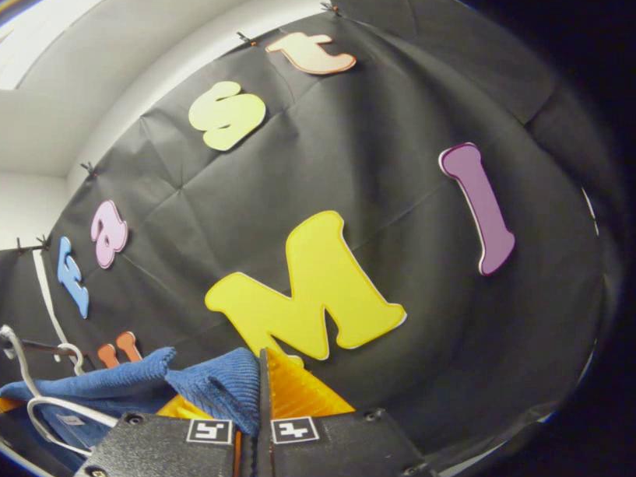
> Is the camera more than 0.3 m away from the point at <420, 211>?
Yes
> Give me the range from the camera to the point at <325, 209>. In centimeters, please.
47.8 cm
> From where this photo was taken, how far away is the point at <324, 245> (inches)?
18.5 in
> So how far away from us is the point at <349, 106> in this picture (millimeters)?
494 mm
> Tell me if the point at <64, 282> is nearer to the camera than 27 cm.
No
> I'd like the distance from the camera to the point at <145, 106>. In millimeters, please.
1013 mm
